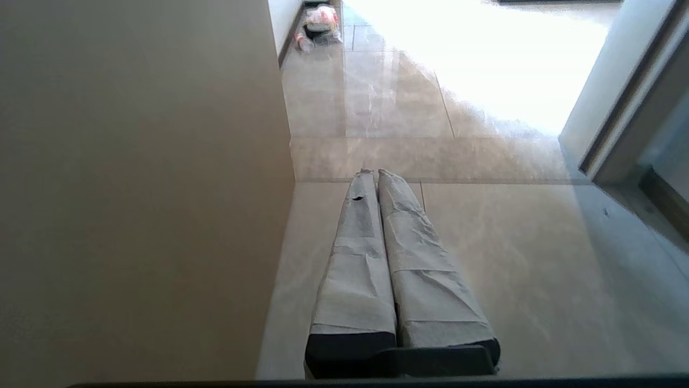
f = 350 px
What is the distance between the camera and point <433, 118>?
A. 66.7 centimetres
B. 96.4 centimetres
C. 139.4 centimetres
D. 201.4 centimetres
C
From the camera, how far is point <642, 42>?
A. 128.4 centimetres
B. 88.1 centimetres
C. 41.4 centimetres
D. 60.4 centimetres
B
Can you tell how far point <317, 200> is from the camera?
A. 108.0 centimetres
B. 75.3 centimetres
A
camera to point <178, 152> longer than camera to point <327, 130>?
A. No
B. Yes
A
Report the depth value at point <655, 123>.
A. 93.9 centimetres
B. 51.6 centimetres
A
From this vantage point, how far off is point <42, 81>?
A. 24.0 centimetres
B. 7.9 centimetres
C. 4.5 centimetres
D. 13.8 centimetres
A
Let me check the distance from point <642, 42> to point <178, 152>.
A. 56.7 centimetres
B. 111.1 centimetres
B
